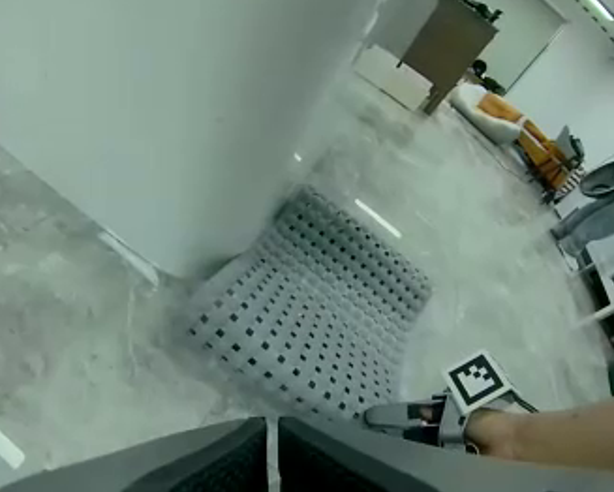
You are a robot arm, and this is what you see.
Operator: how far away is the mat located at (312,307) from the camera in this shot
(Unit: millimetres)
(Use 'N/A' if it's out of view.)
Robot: 493
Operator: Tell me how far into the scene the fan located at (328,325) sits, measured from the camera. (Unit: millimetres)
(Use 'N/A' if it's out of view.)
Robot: N/A
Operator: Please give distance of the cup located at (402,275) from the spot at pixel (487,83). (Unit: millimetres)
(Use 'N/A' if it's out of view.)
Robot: N/A
